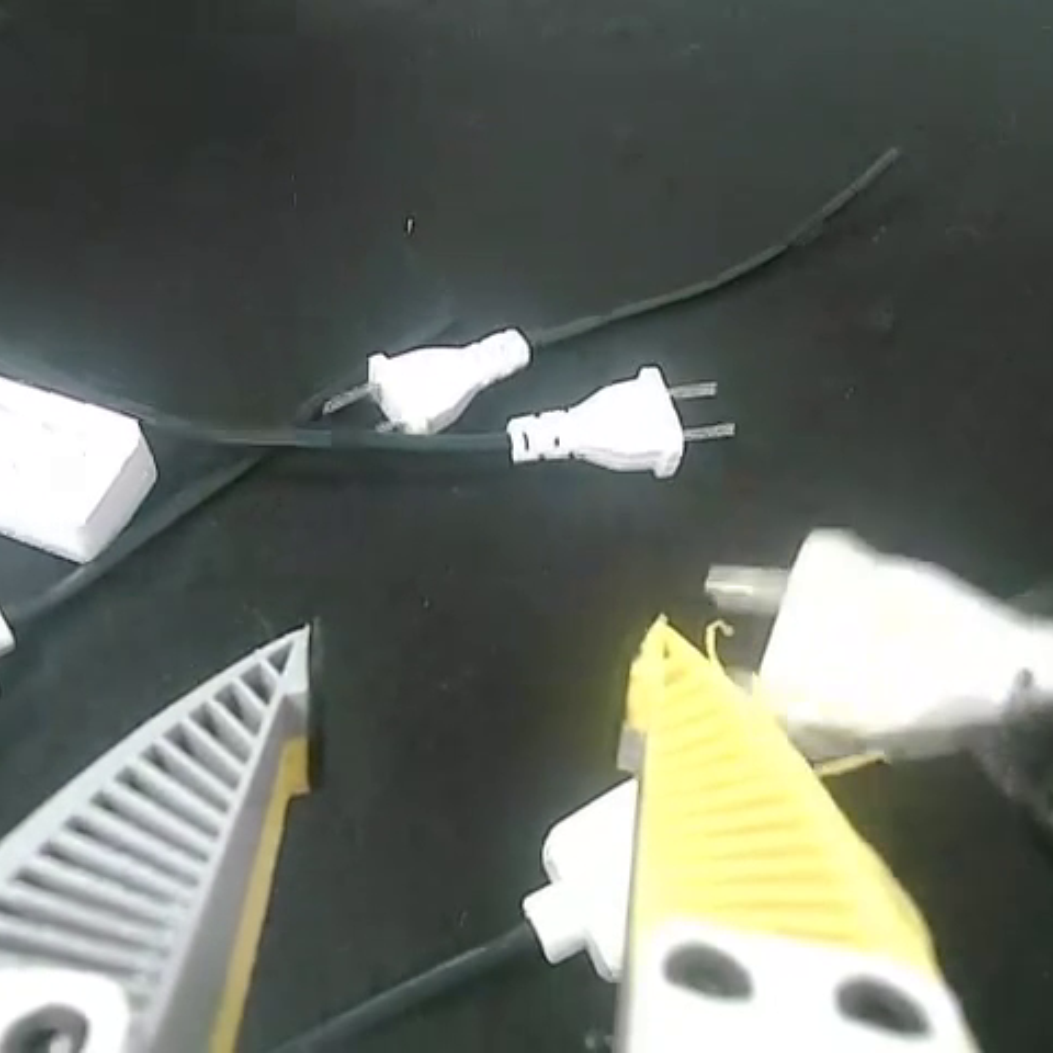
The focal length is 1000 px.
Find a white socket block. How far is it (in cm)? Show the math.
Location: (49, 470)
Opposite edges: (0, 531), (51, 393)
Size in pixels = sqrt((51 - 0)**2 + (531 - 393)**2) = 147 px
Real size ~ 3.2 cm
Depth = focal length * real size / size in pixels = 1000 * 3.2 / 147 = 21.8 cm
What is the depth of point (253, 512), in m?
0.23
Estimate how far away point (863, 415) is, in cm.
24.4
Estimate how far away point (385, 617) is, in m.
0.21
